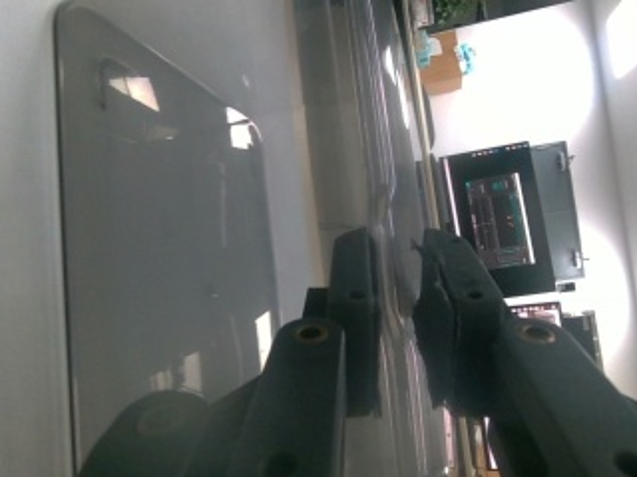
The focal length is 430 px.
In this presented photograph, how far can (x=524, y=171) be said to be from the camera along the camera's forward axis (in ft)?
5.343

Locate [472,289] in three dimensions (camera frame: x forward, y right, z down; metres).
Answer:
(0.076, 0.028, 0.009)

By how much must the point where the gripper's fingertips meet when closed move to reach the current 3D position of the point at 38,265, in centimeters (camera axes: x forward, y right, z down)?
(2.8, -10.4, 0.2)

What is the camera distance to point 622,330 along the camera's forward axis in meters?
3.520

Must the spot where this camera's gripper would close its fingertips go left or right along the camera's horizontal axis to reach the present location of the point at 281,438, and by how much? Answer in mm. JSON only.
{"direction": "left", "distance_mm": 23}

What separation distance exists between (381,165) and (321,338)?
4.4cm

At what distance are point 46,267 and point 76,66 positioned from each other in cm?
7.4

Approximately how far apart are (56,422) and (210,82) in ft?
0.614

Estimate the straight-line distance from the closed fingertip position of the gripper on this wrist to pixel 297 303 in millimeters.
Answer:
221

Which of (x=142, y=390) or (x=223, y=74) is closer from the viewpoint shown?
(x=142, y=390)

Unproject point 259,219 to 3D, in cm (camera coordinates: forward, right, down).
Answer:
(28.6, -3.7, -1.2)

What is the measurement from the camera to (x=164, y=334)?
0.608 feet

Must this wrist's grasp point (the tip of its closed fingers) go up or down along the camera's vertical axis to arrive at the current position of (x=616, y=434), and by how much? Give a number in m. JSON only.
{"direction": "down", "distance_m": 0.016}

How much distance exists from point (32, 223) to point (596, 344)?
14.238 ft

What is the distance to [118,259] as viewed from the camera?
0.168 metres

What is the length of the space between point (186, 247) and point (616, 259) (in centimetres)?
424.6

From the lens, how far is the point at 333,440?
1.97 inches

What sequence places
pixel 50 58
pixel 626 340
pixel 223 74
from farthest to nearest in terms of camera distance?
pixel 626 340 > pixel 223 74 > pixel 50 58

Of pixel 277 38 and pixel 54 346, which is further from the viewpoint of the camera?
pixel 277 38

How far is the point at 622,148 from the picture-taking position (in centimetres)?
343.7

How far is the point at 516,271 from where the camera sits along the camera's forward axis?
1.610 metres

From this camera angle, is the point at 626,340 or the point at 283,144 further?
the point at 626,340

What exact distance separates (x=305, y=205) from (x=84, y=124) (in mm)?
223

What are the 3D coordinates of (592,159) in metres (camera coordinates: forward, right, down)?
(3.558, 2.389, -0.688)

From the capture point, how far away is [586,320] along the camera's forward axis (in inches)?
141.66

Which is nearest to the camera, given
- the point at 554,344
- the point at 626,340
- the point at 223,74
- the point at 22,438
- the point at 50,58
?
the point at 554,344

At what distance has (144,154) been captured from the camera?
0.191 meters
